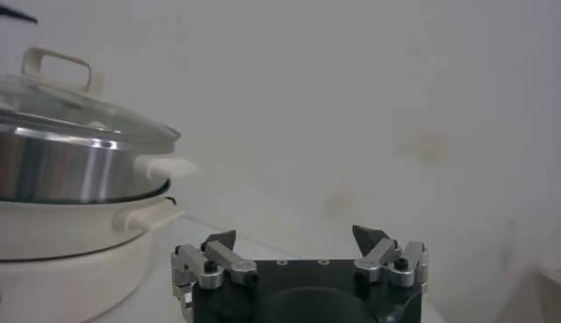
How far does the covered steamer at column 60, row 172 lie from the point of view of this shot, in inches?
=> Approx. 10.0 in
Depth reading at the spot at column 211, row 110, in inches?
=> Approx. 26.5 in
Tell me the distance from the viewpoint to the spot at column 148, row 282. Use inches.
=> Approx. 17.0 in
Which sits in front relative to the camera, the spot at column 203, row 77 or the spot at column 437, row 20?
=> The spot at column 437, row 20
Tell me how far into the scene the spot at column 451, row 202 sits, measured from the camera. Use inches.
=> Approx. 23.2 in
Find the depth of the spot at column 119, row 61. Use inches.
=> Approx. 27.6 in
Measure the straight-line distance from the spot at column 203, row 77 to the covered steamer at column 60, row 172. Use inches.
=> Approx. 18.4 in
